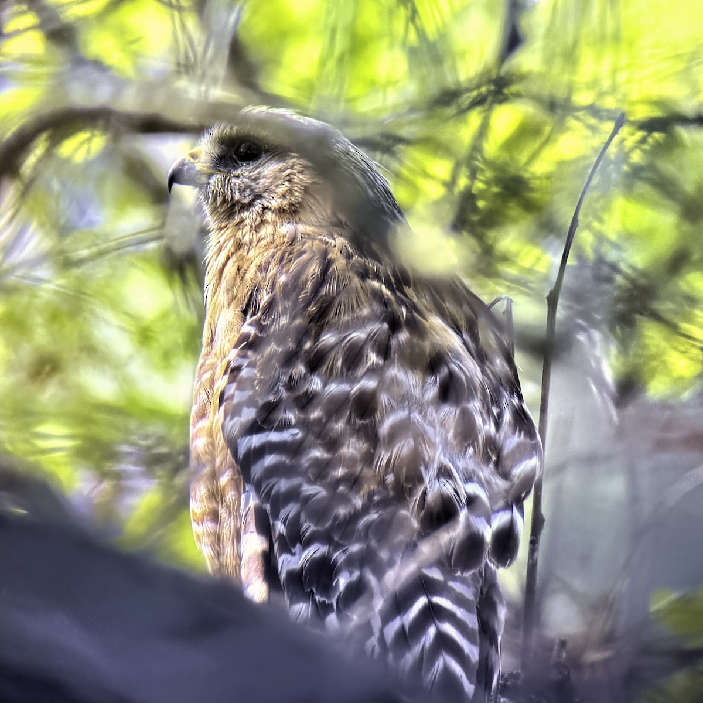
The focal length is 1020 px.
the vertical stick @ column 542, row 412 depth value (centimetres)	41.2
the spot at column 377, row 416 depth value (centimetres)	39.8
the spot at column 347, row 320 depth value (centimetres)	41.9
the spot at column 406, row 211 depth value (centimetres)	42.3
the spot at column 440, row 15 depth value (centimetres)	42.7
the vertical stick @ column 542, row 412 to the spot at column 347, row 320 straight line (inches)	3.5
